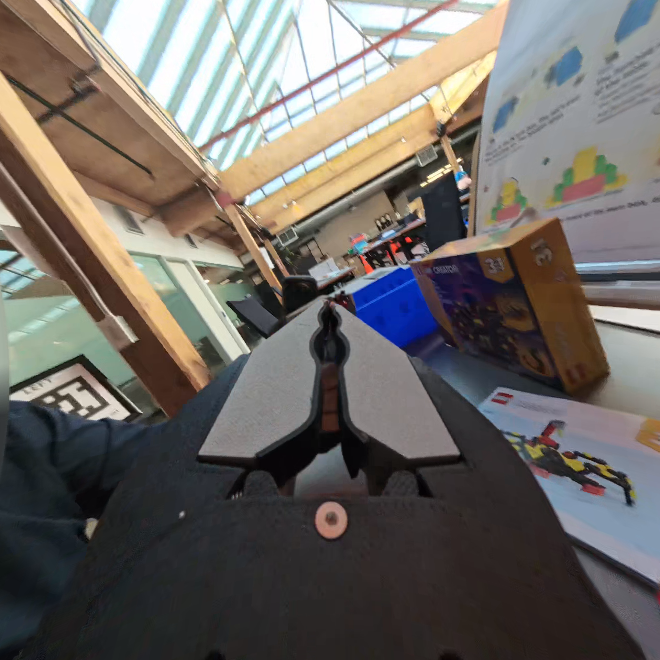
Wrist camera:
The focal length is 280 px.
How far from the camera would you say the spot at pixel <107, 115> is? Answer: 9.4 feet
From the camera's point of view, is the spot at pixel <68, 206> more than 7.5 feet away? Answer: No
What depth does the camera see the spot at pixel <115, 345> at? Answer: 3.3 feet
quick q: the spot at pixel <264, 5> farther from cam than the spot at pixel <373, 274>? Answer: Yes
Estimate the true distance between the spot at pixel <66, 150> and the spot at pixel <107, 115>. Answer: 2.0 feet
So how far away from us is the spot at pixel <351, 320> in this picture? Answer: 0.4 feet
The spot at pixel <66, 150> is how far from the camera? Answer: 9.7 feet
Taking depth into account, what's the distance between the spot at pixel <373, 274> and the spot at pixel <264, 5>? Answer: 17.3 feet
